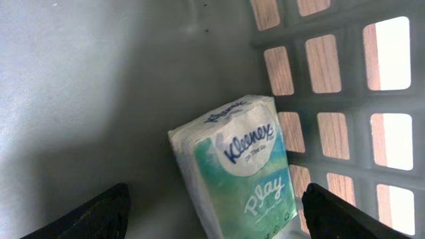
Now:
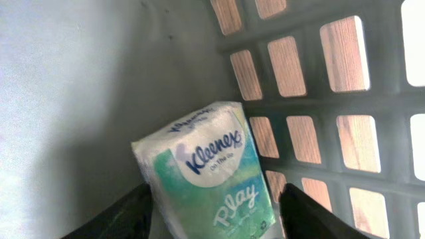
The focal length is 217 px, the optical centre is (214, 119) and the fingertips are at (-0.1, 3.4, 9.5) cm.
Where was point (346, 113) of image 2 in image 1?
[382, 111]
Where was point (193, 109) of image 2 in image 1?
[225, 101]
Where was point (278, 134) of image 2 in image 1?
[307, 129]
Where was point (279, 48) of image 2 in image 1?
[317, 45]
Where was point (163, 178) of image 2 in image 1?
[202, 166]
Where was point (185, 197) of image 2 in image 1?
[220, 184]
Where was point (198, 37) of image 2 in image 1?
[233, 32]
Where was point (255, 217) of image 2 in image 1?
[280, 208]
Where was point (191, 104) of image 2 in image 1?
[222, 97]
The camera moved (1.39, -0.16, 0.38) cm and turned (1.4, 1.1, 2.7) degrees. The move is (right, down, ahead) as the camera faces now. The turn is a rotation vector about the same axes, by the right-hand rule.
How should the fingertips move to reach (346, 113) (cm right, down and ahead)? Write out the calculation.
Match in image 1: (382, 111)
Lens distortion: small
Without the rotation = (382, 111) rotated by (-1.4, -1.1, -2.7) degrees = (375, 109)
Disparity in x = 375 − 346 = 29 px
Pixels from centre = 375 − 214 = 161 px
Depth = (focal length × move right − pixels from centre × move ahead) / disparity = (217 × 1.39 − 161 × 0.38) / 29 = (301.63 − 61.18) / 29 = 240.45 / 29 = 8.3 cm
Right of the camera = (x − centre x) × depth / focal length = (346 − 214) × 8.3 / 217 = 5.0 cm
Down from the camera = (y − centre y) × depth / focal length = (113 − 119) × 8.3 / 217 = -0.2 cm
Offset = (right, down, depth) − fingertips = (5.0, -0.2, 8.3) − (-0.1, 3.4, 9.5) = (5.1, -3.6, -1.2) cm
Would the fingertips close on that exact spot? no
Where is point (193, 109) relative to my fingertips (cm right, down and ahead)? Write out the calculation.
Match in image 1: (225, 101)
Lens distortion: small
Without the rotation = (225, 101) rotated by (-1.4, -1.1, -2.7) degrees = (220, 106)
Disparity in x = 220 − 193 = 27 px
Pixels from centre = 220 − 214 = 6 px
Depth = (focal length × move right − pixels from centre × move ahead) / disparity = (217 × 1.39 − 6 × 0.38) / 27 = (301.63 − 2.28) / 27 = 299.35 / 27 = 11.1 cm
Right of the camera = (x − centre x) × depth / focal length = (193 − 214) × 11.1 / 217 = -1.1 cm
Down from the camera = (y − centre y) × depth / focal length = (109 − 119) × 11.1 / 217 = -0.5 cm
Offset = (right, down, depth) − fingertips = (-1.1, -0.5, 11.1) − (-0.1, 3.4, 9.5) = (-1.0, -3.9, 1.6) cm
Would the fingertips close on that exact spot? no
